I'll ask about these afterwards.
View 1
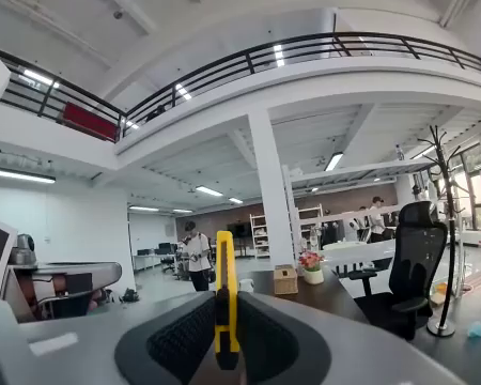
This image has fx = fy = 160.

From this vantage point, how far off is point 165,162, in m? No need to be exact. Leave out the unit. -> 2.8
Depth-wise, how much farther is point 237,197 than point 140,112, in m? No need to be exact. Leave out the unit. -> 2.6
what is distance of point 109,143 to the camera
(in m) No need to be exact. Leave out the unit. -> 2.1
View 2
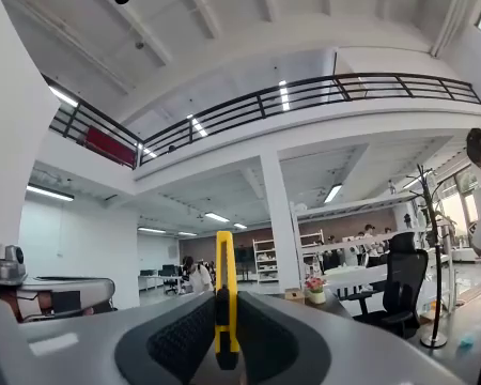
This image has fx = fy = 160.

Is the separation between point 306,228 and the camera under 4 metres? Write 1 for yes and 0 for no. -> 0
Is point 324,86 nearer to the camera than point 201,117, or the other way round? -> point 324,86
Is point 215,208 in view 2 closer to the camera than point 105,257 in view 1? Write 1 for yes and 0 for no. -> 0
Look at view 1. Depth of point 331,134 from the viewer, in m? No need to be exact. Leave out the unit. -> 2.6
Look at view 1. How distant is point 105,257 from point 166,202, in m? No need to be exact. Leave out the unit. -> 2.5
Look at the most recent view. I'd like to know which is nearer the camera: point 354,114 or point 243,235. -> point 354,114
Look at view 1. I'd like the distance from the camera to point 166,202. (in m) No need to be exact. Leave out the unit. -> 4.8
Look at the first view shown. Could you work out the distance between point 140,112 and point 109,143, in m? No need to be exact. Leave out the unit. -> 0.8
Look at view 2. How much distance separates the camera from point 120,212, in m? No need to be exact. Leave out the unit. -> 3.2
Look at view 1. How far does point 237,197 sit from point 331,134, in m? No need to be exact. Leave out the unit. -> 3.2
